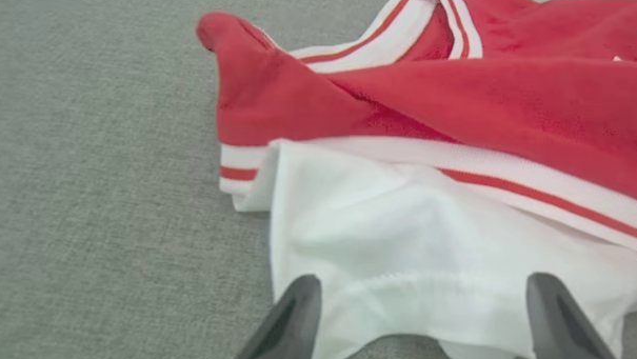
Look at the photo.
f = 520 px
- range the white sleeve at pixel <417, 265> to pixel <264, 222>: 57 millimeters.
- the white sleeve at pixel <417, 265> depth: 141 millimeters.
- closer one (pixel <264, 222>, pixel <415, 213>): Pixel <415, 213>.
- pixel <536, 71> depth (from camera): 162 millimeters.
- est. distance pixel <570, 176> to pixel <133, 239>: 142 millimeters.
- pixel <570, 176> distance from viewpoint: 162 millimeters.
